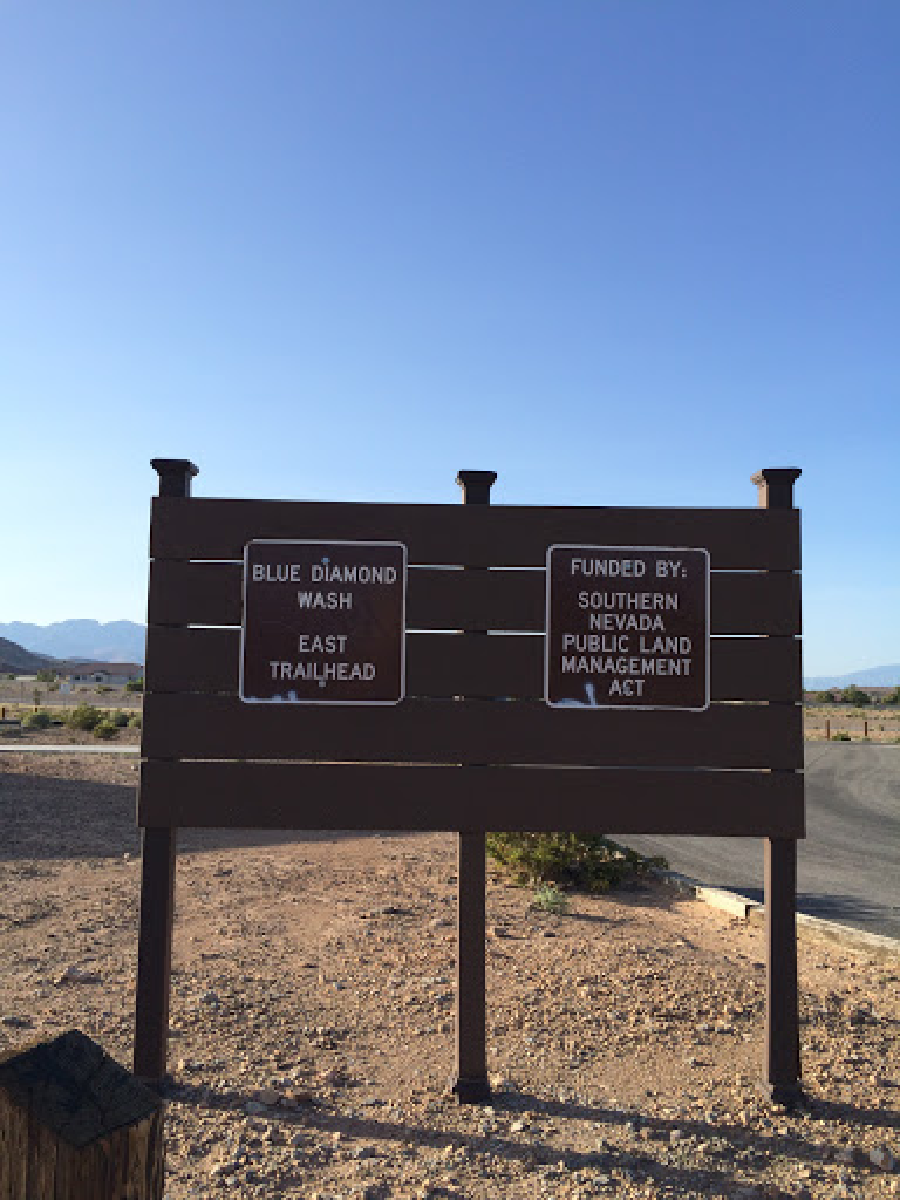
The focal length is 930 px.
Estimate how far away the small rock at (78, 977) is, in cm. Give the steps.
Endpoints: (55, 981), (101, 978)
Physical span ≈ 31.1 cm
Span in pixels = sqrt((101 - 55)^2 + (981 - 978)^2) = 46 px
Distance = focal length * physical span / span in pixels = 930 * 31.1 / 46 = 628.8 cm
